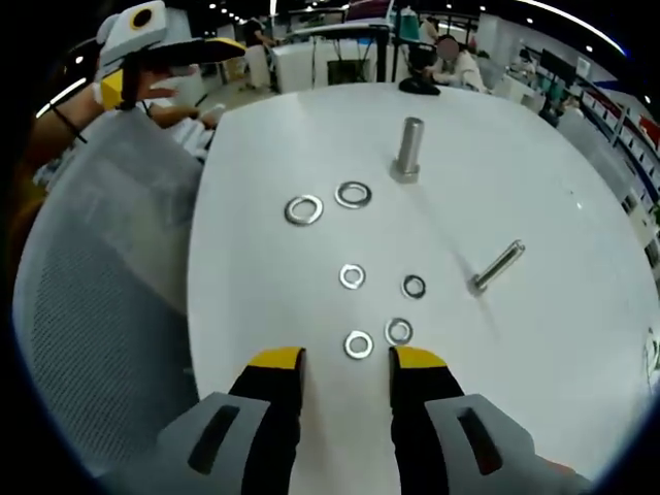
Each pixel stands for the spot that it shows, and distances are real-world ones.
(1) Next, the distance between point (519, 198) and point (435, 340).
Solution: About 21.5 centimeters
(2) How long would a straight line from point (495, 170) to point (260, 317) be?
Solution: About 31.9 centimeters
(3) Is it the case that point (217, 266) lies farther from the camera than point (260, 317)? Return a boolean.
Solution: True
(4) How much more distant than point (435, 340) is point (495, 170)?
Solution: About 9.7 centimeters
(5) Which is more close to camera, point (513, 352) or point (519, 198)?
Solution: Point (513, 352)
(6) Is point (510, 176) in excess of 10 centimeters from the lens? Return a boolean.
Solution: True
(7) What's the straight distance from point (513, 352) over to point (510, 176)?
Solution: About 23.4 centimeters
